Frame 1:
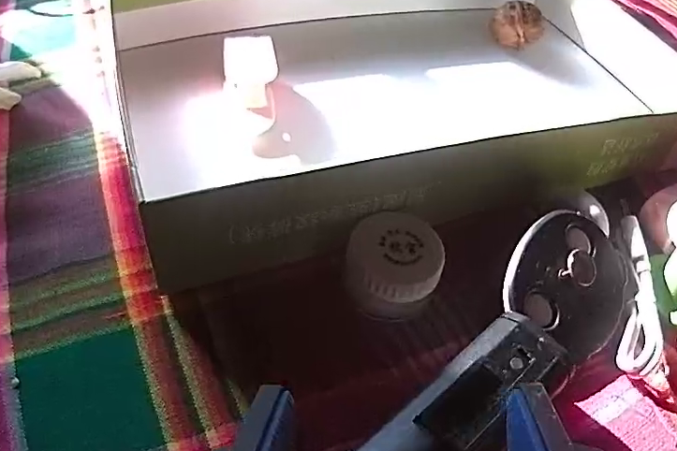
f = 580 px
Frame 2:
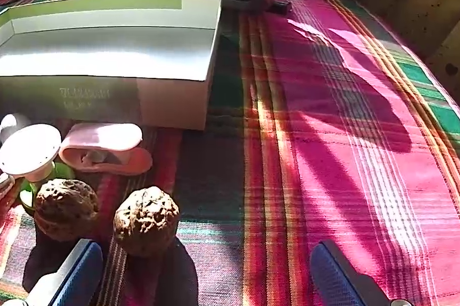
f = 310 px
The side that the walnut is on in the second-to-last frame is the right.
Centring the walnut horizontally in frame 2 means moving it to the right.
